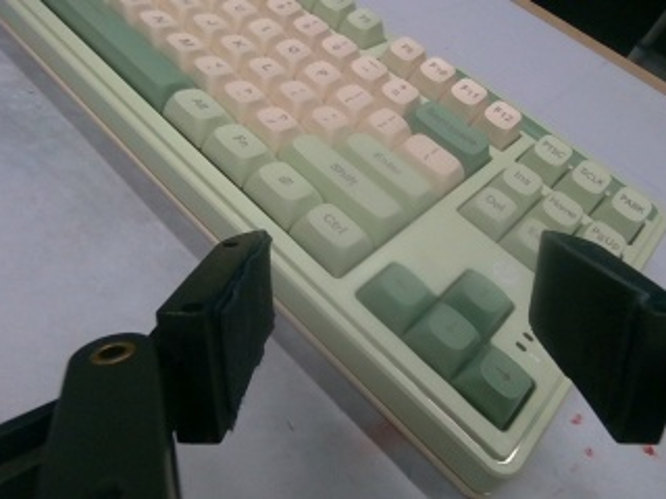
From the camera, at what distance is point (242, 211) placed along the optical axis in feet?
0.50

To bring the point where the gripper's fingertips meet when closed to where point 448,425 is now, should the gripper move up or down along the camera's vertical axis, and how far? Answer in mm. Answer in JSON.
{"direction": "down", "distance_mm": 41}

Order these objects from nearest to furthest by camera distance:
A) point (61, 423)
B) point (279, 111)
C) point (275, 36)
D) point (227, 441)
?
1. point (61, 423)
2. point (227, 441)
3. point (279, 111)
4. point (275, 36)

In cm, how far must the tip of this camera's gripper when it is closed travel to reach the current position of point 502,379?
4.3

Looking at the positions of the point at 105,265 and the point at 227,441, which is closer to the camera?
the point at 227,441

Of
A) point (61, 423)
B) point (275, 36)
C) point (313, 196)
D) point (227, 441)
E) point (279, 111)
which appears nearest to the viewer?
point (61, 423)

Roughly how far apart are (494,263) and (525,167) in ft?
0.16

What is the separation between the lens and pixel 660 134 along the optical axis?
307 millimetres

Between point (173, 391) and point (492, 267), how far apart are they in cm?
11.6

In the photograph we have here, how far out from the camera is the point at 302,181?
0.15 m

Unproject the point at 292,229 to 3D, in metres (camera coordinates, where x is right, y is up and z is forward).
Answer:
(-0.013, 0.006, 0.150)

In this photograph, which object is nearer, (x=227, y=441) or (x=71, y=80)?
(x=227, y=441)

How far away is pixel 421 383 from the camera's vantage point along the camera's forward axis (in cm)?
12.5

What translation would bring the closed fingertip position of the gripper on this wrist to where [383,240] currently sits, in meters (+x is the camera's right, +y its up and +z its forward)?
(0.000, 0.010, 0.041)

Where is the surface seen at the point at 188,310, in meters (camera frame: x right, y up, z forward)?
(-0.022, -0.009, 0.070)

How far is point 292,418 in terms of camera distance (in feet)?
0.44

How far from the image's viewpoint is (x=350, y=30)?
0.22 m

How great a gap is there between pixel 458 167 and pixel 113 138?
136 millimetres

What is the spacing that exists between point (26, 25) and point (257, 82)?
3.91 inches

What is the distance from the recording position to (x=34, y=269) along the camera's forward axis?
0.15 m

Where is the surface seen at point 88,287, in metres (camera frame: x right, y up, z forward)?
(-0.076, -0.012, 0.147)

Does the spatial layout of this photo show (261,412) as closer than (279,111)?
Yes

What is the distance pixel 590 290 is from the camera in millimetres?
80

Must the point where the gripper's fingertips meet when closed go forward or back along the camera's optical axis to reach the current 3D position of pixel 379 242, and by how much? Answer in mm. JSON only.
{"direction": "forward", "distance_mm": 40}

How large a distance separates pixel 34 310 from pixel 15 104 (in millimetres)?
99

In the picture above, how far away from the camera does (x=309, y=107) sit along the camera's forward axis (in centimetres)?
18.2

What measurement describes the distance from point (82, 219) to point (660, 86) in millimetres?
491
